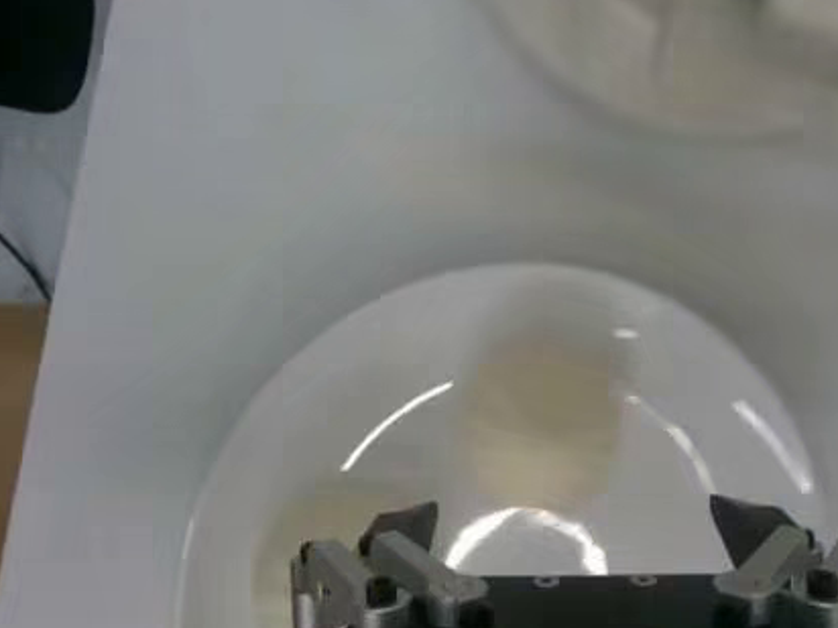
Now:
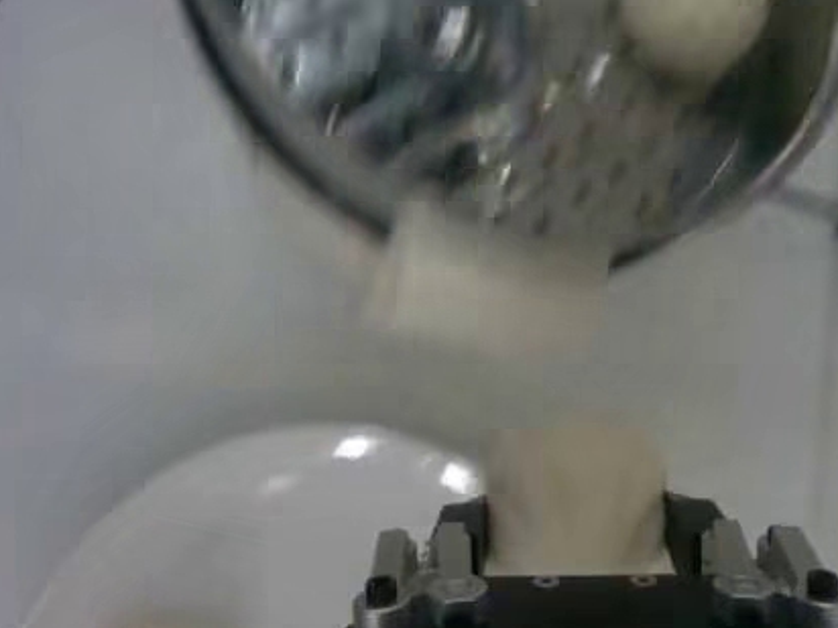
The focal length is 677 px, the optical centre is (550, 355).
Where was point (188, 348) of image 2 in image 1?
[382, 175]
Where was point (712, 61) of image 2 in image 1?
out of view
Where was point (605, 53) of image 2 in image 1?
out of view
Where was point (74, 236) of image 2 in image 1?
[254, 34]
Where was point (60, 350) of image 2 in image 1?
[240, 170]
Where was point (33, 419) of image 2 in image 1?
[213, 250]
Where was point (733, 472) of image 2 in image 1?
out of view
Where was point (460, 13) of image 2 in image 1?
out of view
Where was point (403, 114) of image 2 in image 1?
out of view
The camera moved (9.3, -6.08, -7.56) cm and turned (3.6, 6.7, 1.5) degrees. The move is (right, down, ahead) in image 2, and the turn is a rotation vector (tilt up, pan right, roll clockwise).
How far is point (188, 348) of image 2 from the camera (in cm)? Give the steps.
Match in image 1: (382, 175)
Lens distortion: small
With the camera's turn undone = (382, 175) rotated by (-3.6, -6.7, -1.5) degrees = (294, 220)
Parallax in y = 220 − 348 = -128 px
Pixels from centre = 220 − 355 = -135 px
Depth = (focal length × move down − pixels from centre × move ahead) ÷ parallax = (677 × (-6.08) − (-135) × (-7.56)) ÷ (-128) = (-4116.16 − 1020.6) ÷ (-128) = -5136.76 ÷ (-128) = 40.1 cm
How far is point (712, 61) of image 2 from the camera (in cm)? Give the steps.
Match in image 1: out of view, so can't triangulate
Depth by eye ≈ 33.6 cm
